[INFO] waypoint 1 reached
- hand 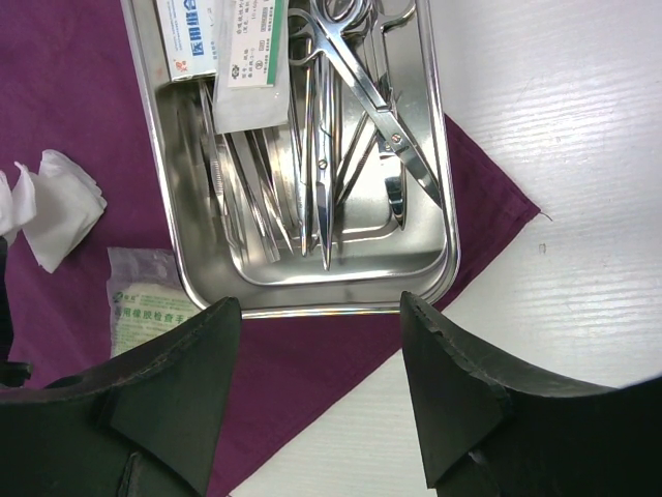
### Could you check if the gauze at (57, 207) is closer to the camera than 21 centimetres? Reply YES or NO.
NO

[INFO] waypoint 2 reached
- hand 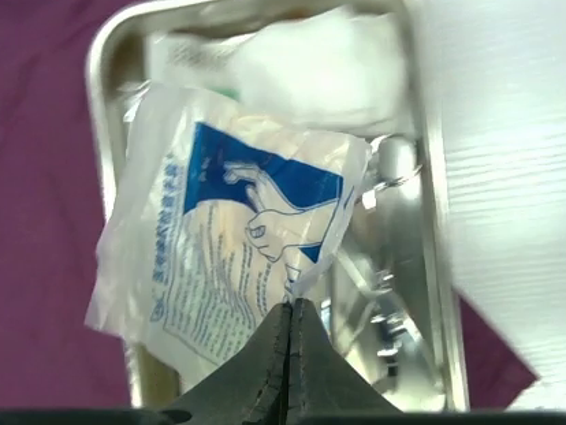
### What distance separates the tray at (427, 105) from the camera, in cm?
25.2 centimetres

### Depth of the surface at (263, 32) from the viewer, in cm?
26.3 centimetres

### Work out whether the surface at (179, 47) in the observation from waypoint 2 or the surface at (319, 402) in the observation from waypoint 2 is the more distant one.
the surface at (179, 47) in the observation from waypoint 2

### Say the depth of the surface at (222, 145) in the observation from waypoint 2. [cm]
17.6 centimetres

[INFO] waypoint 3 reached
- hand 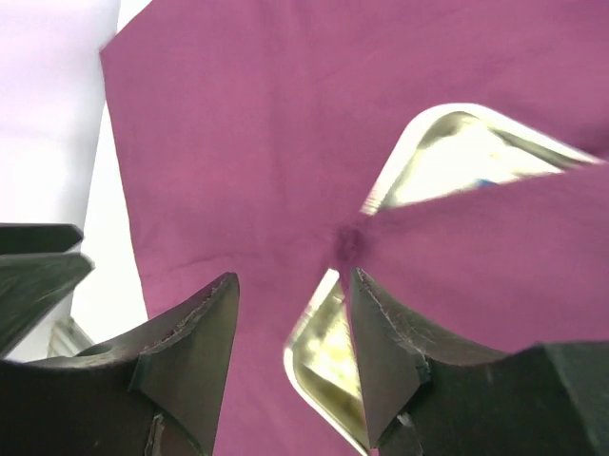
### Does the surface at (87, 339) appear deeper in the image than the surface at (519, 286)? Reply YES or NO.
YES

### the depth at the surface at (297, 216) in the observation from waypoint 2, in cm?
16.0 centimetres

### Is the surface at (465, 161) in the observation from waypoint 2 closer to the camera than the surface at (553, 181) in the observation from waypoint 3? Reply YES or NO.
NO

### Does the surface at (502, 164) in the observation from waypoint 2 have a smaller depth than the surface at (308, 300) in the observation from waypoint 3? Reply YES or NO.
YES

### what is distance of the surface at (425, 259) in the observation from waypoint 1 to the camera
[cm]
23.1 centimetres

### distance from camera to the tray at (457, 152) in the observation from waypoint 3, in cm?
24.5 centimetres

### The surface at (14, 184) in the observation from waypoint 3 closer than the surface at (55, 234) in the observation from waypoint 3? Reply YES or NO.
NO

